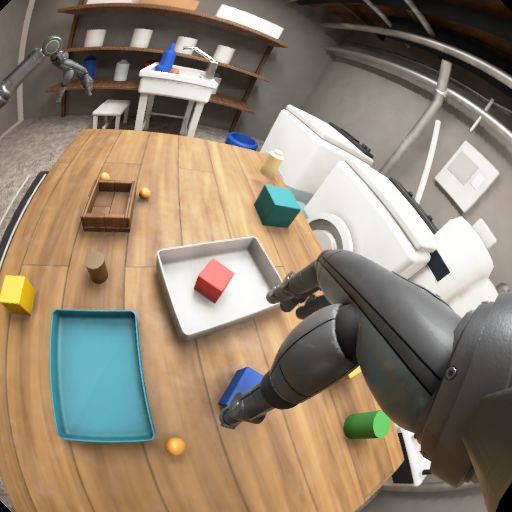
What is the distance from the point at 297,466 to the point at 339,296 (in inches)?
15.06

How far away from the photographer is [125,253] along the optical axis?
36.7 cm

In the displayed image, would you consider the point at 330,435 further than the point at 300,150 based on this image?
No

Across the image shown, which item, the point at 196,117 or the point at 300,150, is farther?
the point at 196,117

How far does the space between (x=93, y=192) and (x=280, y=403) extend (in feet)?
1.658

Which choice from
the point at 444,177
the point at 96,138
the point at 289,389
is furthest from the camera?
the point at 444,177

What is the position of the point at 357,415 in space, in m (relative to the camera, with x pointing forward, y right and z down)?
(0.315, 0.207, 0.326)

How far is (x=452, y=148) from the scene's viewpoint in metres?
1.185

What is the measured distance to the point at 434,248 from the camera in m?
0.890

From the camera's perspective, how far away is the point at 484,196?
0.989 m

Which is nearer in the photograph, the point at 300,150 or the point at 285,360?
the point at 285,360

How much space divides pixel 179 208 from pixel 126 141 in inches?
16.04

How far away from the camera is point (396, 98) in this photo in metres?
1.585

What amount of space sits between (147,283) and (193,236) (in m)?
0.157

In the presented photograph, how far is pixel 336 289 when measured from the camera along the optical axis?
0.327 feet

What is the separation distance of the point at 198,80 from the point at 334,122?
203.1cm

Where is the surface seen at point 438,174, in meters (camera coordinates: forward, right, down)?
(1.334, 1.656, -0.740)

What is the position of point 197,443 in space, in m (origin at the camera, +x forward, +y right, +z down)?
(0.224, -0.088, 0.281)

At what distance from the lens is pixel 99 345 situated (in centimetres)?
25.0

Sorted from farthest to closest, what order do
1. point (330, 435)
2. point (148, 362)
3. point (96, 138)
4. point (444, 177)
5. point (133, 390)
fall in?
point (444, 177), point (96, 138), point (330, 435), point (148, 362), point (133, 390)

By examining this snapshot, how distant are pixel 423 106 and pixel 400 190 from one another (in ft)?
4.171

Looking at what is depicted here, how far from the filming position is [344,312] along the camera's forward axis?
8.2 cm

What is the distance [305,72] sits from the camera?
245.7 cm
